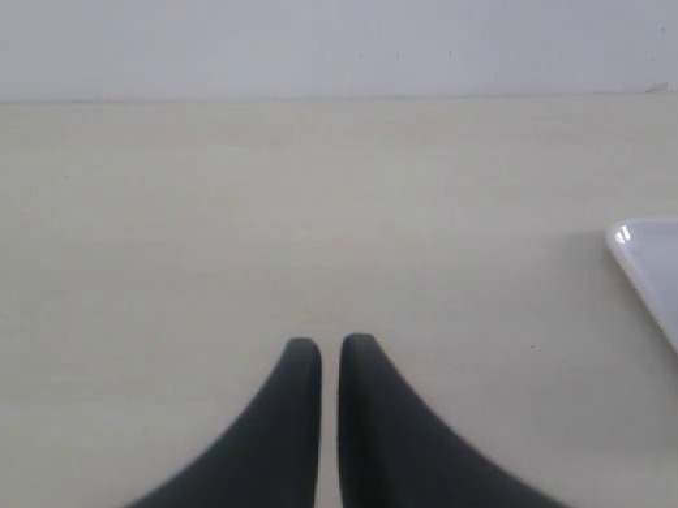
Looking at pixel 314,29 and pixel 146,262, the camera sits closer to pixel 146,262.
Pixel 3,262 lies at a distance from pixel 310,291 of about 21 centimeters.
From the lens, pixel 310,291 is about 41 centimeters away.
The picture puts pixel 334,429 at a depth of 12 centimeters.
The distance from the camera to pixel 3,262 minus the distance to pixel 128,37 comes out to -18 centimeters.
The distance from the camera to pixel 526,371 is 35 centimeters.
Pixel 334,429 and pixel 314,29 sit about 56 centimeters from each other.
